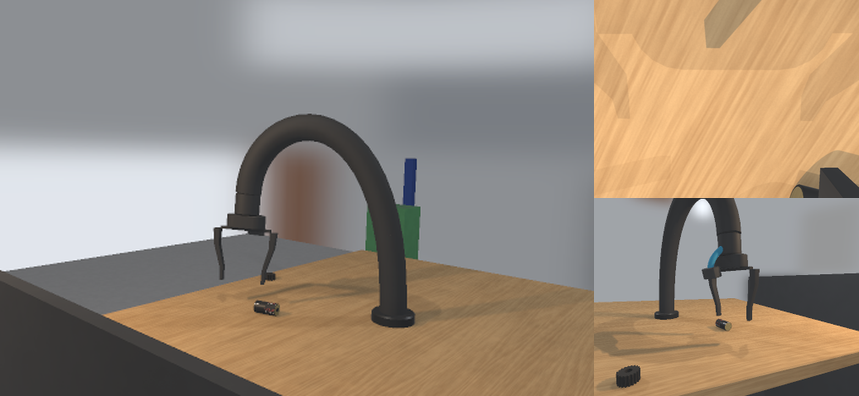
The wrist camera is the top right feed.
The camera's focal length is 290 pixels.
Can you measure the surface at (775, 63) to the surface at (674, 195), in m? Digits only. 0.096
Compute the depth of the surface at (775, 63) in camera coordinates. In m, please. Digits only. 0.146
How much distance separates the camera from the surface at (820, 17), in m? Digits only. 0.140
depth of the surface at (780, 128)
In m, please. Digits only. 0.155
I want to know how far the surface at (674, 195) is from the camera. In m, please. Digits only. 0.168
